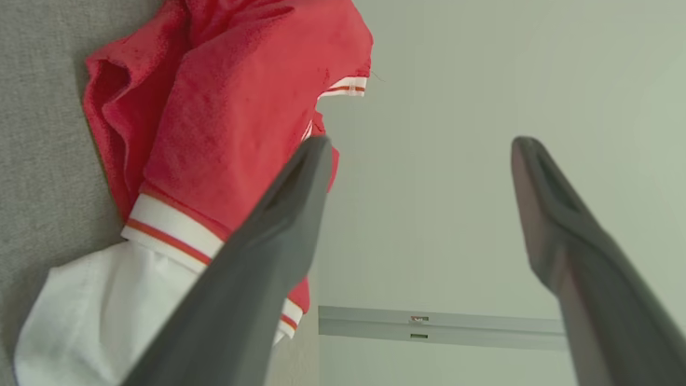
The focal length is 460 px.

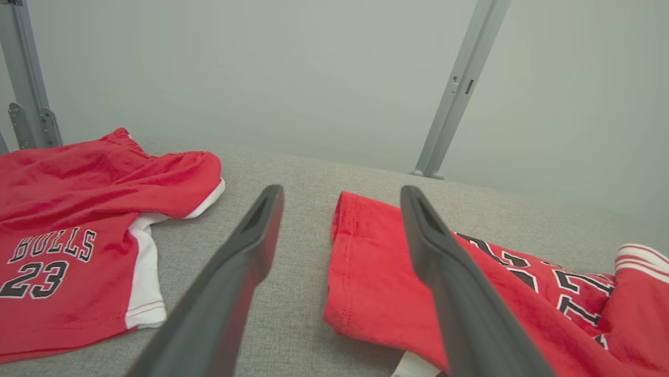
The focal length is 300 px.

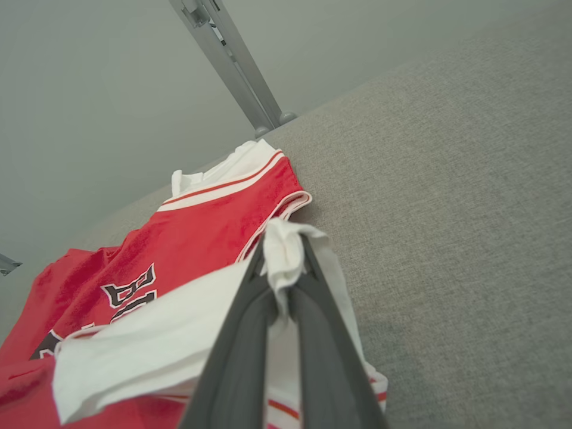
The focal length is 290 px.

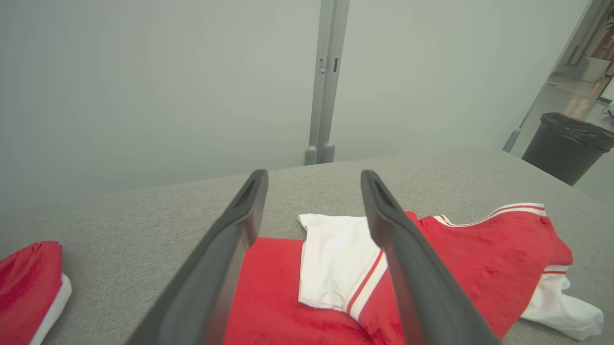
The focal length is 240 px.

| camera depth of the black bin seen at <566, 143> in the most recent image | 946 millimetres |
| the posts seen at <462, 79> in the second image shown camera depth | 715 millimetres |
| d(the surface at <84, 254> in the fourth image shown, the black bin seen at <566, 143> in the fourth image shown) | 1542 millimetres |
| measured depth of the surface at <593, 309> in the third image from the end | 274 millimetres |
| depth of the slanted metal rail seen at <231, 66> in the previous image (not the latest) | 587 millimetres |
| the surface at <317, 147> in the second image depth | 795 millimetres |
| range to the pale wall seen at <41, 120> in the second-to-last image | 623 millimetres |
